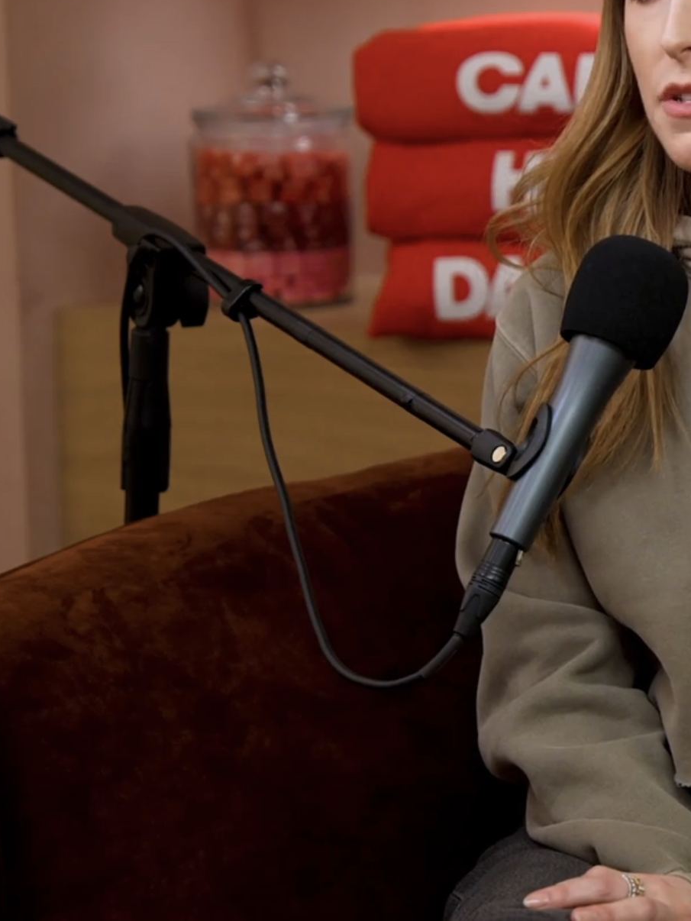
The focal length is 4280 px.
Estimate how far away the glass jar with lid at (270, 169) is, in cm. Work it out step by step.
Edge pixels: (278, 64), (278, 299)
Physical span: about 17.5 cm
Span in the image = 299 - 64 = 235 px
Depth = focal length * physical span / span in the image = 4280 * 17.5 / 235 = 318.7 cm
